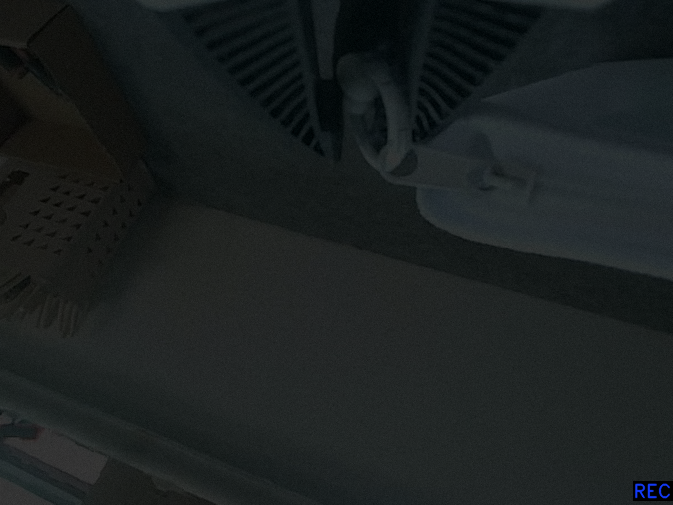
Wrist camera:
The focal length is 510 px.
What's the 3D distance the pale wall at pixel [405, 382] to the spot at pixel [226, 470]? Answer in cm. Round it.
Roughly 19 centimetres in a straight line.

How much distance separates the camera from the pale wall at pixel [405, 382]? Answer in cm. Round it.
About 51 centimetres.

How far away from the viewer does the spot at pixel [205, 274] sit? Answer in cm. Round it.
The camera is 59 centimetres from the spot at pixel [205, 274].

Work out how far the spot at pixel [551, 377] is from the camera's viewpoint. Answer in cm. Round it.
Its depth is about 50 centimetres.

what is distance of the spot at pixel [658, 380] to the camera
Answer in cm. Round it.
That's 49 centimetres.

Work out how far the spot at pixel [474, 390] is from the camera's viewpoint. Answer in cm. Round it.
Its depth is about 50 centimetres.

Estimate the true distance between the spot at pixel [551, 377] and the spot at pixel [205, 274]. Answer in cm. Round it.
Straight line: 38 centimetres.

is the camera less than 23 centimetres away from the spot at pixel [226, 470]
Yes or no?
No.

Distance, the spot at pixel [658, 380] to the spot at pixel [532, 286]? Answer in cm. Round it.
Estimated: 14 centimetres.

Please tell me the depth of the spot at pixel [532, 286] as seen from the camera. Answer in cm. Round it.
Estimated at 52 centimetres.

